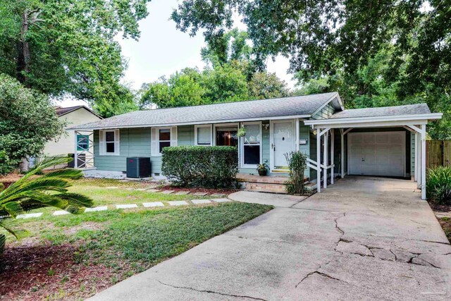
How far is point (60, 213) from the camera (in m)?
6.016
